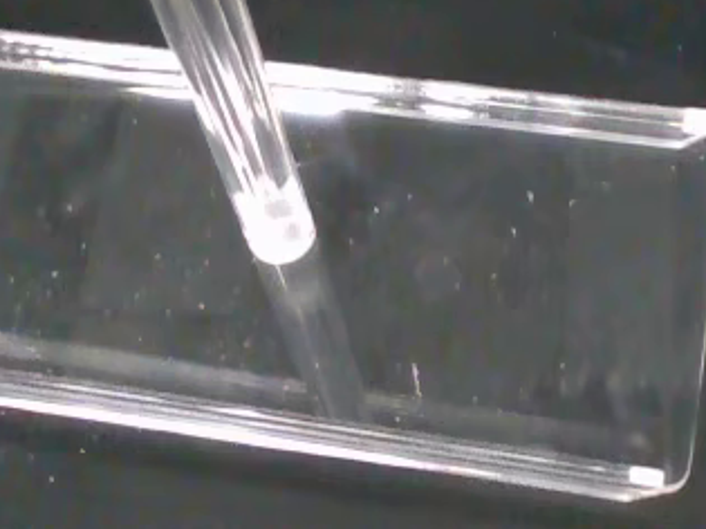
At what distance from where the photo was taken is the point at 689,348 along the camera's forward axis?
291 millimetres

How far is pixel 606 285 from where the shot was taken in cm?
30.0

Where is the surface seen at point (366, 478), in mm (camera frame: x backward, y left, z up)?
(-287, -3, -45)

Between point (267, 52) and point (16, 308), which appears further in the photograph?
point (267, 52)

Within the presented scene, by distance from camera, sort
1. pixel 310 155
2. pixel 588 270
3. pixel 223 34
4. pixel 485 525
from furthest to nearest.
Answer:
pixel 310 155 > pixel 588 270 > pixel 485 525 > pixel 223 34

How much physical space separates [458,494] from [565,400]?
0.03 metres

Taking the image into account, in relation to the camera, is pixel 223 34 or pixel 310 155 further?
pixel 310 155

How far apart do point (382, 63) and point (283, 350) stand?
0.264ft

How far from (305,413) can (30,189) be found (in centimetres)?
9.1

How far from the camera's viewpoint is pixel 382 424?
29.2 cm

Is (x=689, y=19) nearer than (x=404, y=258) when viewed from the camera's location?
No

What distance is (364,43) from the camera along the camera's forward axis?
34.3cm

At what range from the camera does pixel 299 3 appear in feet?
1.16

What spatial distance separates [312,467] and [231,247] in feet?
0.19

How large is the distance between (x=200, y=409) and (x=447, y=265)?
0.06m

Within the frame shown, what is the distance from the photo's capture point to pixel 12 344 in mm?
313

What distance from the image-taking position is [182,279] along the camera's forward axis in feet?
1.03

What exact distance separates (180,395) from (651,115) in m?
0.13

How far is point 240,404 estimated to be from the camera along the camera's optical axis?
0.30 m

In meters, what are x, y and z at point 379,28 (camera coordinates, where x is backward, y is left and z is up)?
(-0.345, -0.007, 0.059)

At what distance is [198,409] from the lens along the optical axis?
0.983 feet

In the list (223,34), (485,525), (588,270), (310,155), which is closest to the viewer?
(223,34)

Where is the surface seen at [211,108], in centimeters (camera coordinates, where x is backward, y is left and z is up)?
(-25.9, 2.6, 2.9)
